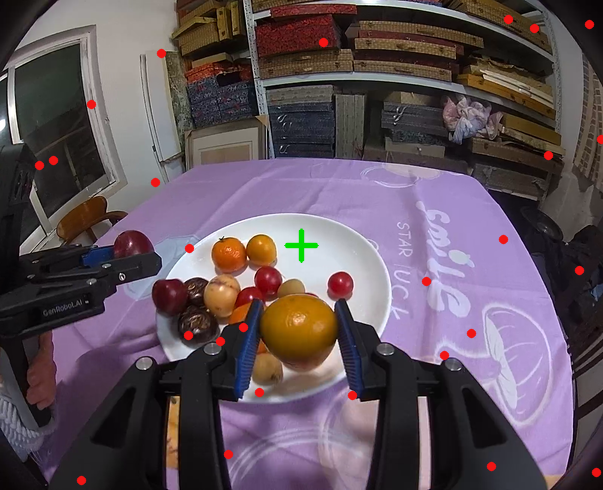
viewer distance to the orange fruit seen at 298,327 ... 0.098 meters
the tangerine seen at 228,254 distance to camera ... 0.271 meters
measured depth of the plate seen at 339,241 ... 0.292 meters
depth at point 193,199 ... 0.522 meters
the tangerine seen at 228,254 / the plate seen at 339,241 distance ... 0.139 meters
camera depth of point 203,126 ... 1.422 meters
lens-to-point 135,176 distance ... 1.147 meters
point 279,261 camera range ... 0.301 meters
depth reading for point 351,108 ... 1.084 meters
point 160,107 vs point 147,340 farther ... point 160,107
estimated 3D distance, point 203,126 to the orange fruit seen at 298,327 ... 1.758 meters
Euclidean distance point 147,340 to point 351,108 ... 1.321 meters
